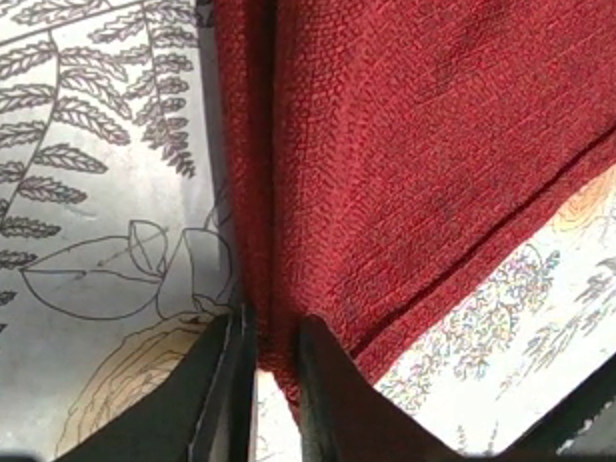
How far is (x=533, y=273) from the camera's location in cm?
24.2

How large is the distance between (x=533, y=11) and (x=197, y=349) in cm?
9.7

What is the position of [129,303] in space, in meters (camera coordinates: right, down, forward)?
(-0.027, 0.011, 0.131)

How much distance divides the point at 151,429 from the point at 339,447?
0.021 m

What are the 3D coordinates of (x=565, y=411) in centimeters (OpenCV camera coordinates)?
(10.1, 7.1, 34.4)

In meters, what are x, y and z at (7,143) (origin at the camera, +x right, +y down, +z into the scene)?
(-0.036, -0.011, 0.102)

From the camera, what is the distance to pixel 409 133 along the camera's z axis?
0.516 feet

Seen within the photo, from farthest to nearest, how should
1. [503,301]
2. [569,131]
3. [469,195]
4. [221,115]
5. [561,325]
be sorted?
[561,325], [503,301], [569,131], [469,195], [221,115]

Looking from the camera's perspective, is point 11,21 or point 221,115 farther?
point 221,115

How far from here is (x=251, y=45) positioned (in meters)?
0.118

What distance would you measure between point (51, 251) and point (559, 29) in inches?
4.67

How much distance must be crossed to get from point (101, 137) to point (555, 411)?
0.879ft

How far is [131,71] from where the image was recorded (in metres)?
0.111

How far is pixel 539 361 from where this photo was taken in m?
0.282

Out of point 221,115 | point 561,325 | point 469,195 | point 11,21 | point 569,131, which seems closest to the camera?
point 11,21

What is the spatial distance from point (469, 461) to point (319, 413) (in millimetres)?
64

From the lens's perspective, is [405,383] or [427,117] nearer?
[427,117]

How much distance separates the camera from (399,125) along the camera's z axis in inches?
6.02

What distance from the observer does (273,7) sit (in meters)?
0.118

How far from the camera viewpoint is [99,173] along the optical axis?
115mm

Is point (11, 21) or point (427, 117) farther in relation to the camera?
point (427, 117)

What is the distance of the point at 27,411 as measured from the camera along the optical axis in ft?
0.410

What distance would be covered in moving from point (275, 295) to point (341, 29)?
47mm
